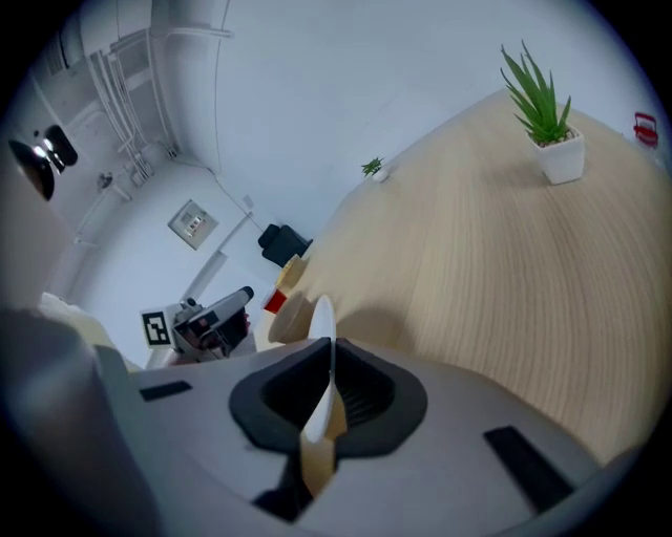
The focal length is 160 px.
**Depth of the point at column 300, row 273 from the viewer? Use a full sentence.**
The distance between the lens and the point at column 300, row 273 is 59.9cm.

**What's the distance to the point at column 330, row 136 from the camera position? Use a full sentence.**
The camera sees the point at column 330, row 136 at a depth of 79.0cm.

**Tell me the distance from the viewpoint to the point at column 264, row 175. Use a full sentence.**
The estimated depth of the point at column 264, row 175 from the camera is 136.7cm.

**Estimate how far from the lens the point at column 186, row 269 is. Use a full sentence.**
The point at column 186, row 269 lies at roughly 153.4cm from the camera.

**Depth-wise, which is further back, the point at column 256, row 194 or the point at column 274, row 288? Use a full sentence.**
From the camera's viewpoint, the farther of the point at column 256, row 194 and the point at column 274, row 288 is the point at column 256, row 194.

